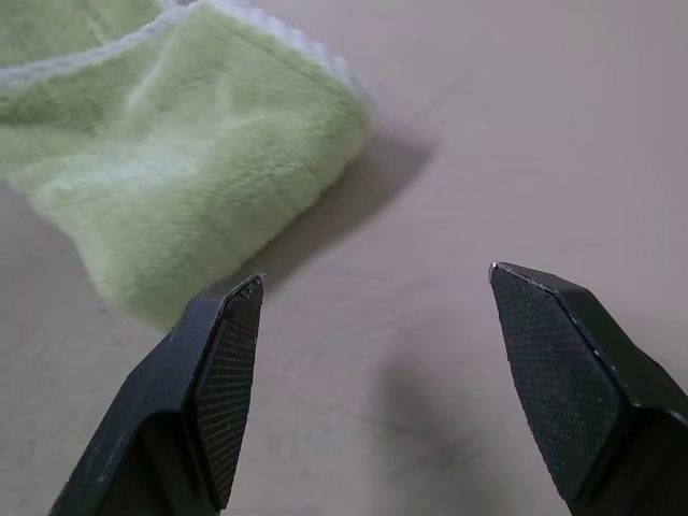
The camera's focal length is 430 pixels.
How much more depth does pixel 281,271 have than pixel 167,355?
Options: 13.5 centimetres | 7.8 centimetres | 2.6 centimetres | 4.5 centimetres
7.8 centimetres
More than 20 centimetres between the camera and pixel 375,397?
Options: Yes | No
No
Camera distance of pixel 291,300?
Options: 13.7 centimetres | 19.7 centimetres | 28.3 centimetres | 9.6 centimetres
13.7 centimetres
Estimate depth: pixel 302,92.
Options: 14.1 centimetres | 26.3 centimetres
14.1 centimetres
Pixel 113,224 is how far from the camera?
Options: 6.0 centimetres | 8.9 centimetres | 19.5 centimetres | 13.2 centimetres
13.2 centimetres
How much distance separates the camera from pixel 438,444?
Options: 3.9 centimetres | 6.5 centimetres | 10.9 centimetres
10.9 centimetres
